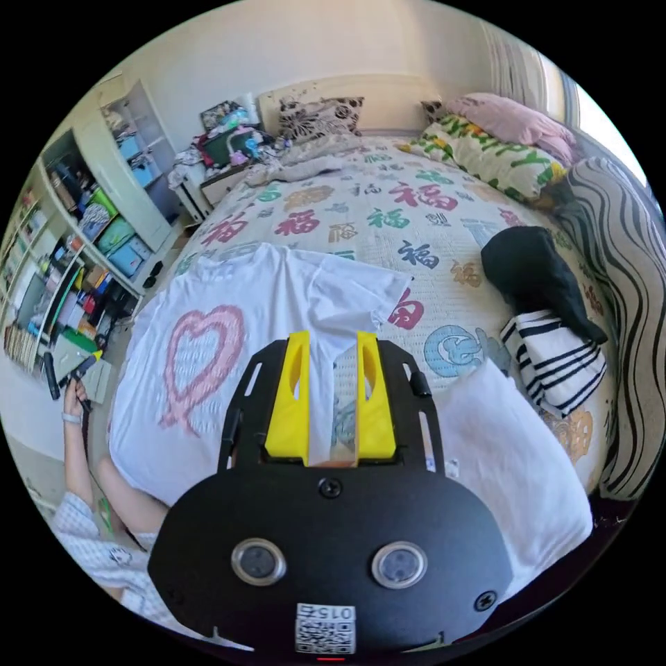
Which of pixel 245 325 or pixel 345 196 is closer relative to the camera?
pixel 245 325

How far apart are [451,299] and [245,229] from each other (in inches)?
24.06

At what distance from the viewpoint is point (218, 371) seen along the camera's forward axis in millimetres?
323

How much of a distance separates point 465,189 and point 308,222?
59.4 centimetres

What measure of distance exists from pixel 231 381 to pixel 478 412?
348 millimetres

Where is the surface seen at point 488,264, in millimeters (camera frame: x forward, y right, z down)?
(295, 302, -140)

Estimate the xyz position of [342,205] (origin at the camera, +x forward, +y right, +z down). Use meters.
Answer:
(0.503, 0.025, -0.389)

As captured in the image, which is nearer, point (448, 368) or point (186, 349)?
point (448, 368)

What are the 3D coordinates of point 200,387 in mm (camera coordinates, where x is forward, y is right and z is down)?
(316, -254, 97)

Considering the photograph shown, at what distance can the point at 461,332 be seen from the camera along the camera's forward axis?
276 millimetres

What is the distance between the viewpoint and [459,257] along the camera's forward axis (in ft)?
1.13

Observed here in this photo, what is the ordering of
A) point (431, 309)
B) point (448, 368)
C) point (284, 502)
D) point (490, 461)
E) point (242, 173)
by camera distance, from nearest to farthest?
point (284, 502)
point (490, 461)
point (448, 368)
point (431, 309)
point (242, 173)

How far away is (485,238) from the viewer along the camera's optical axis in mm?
357

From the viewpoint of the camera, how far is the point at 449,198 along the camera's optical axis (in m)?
0.46

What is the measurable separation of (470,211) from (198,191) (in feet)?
6.54

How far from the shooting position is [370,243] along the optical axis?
39.8cm

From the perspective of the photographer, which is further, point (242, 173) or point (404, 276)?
point (242, 173)

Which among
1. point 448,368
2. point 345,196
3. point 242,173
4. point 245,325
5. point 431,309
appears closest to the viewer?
point 448,368

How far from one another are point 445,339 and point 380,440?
0.27m

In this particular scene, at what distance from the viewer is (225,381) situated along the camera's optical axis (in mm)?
312

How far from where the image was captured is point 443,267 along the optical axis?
0.34 metres

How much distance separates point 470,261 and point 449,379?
26.5 centimetres

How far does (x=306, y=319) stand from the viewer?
0.34 m
